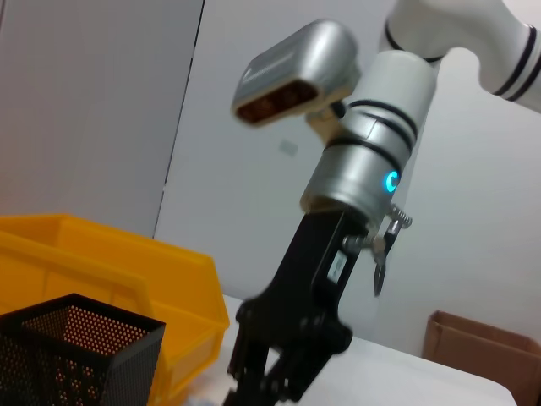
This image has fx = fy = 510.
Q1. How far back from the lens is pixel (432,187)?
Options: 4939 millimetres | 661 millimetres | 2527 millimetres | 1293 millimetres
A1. 2527 millimetres

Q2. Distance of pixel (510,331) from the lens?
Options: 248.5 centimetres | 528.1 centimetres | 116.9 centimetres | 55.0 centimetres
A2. 248.5 centimetres

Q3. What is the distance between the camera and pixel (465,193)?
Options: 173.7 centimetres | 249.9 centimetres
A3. 249.9 centimetres

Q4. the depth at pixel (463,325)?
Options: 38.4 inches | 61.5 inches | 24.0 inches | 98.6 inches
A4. 98.6 inches

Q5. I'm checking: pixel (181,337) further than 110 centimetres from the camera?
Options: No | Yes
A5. No

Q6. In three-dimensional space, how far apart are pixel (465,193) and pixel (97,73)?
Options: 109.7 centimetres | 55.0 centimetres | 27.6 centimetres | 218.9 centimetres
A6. 218.9 centimetres

